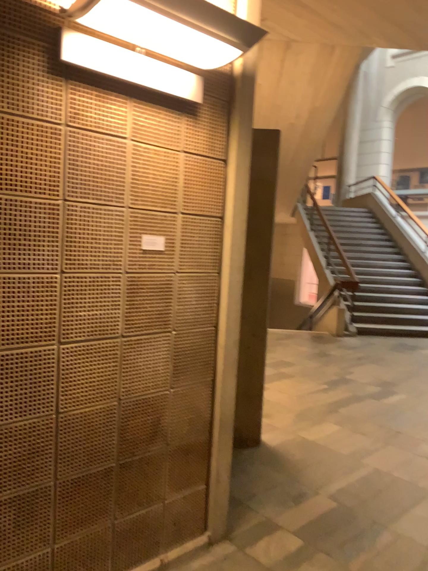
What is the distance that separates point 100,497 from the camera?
1.87 m

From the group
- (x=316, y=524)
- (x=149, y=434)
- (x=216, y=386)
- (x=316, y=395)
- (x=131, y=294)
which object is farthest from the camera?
(x=316, y=395)

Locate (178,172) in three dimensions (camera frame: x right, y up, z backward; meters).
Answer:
(-0.15, 0.46, -1.96)

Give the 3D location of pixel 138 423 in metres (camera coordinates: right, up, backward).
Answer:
(-0.32, -0.58, -1.95)

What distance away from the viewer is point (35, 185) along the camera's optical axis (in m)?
1.57

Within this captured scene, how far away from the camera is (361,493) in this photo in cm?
288

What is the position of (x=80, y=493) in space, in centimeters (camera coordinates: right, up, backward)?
(-51, -80, -180)

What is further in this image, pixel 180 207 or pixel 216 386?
pixel 216 386

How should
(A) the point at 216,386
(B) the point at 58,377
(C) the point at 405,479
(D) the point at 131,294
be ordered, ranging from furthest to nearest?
(C) the point at 405,479 > (A) the point at 216,386 > (D) the point at 131,294 > (B) the point at 58,377

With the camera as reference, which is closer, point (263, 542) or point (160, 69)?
point (160, 69)

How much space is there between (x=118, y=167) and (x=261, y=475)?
2.17 metres

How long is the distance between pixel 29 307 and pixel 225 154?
1084 millimetres

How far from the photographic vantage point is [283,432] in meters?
3.73

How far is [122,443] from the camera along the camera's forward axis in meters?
1.91

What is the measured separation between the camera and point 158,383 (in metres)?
2.01

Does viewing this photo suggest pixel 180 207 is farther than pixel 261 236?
No

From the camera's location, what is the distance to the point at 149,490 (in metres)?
2.03

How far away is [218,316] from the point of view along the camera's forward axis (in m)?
2.19

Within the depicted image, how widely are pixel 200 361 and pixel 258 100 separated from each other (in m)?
3.47

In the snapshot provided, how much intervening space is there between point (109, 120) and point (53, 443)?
119cm

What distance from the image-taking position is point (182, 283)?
204cm

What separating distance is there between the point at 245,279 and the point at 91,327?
165 cm

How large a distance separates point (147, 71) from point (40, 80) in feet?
1.30
